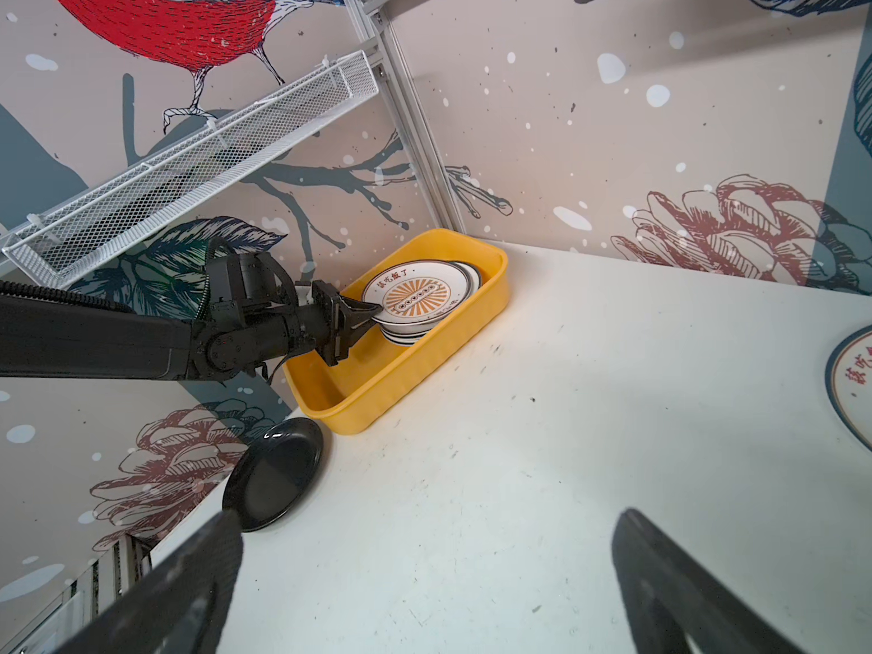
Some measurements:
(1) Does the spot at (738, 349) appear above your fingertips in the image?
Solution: yes
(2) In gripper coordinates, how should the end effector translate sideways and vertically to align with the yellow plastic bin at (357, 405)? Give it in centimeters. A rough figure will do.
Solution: 8 cm left and 22 cm down
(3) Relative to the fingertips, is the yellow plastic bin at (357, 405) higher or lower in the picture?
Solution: higher
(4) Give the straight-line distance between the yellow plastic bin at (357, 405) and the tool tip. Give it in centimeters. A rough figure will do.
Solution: 39 cm
